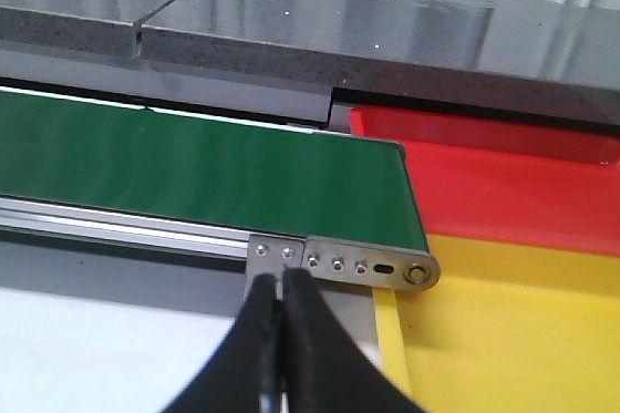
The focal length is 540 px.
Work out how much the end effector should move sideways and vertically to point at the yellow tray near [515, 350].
For a straight-on approach to the yellow tray near [515, 350], shift the end effector 14.9 centimetres to the right and 16.4 centimetres down.

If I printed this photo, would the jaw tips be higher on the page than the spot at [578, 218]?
No.

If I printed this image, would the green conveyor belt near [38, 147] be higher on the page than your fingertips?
Yes.

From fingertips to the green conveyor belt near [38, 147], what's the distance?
The straight-line distance between the gripper tips and the green conveyor belt near [38, 147] is 31.9 centimetres.

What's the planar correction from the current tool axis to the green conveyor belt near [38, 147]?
Aligning the claw with the green conveyor belt near [38, 147] in the gripper frame takes 17.2 centimetres to the left and 5.2 centimetres down.

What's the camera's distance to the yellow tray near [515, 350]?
The yellow tray near [515, 350] sits 35.4 centimetres from the camera.

